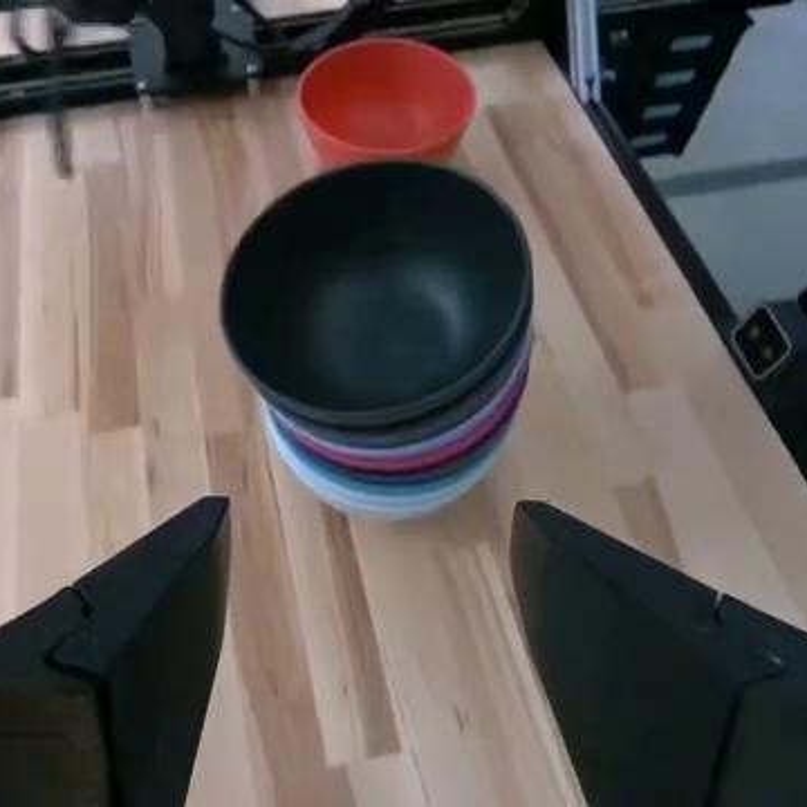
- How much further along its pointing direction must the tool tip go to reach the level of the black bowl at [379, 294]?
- 30.0 cm
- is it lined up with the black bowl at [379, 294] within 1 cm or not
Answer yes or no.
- no
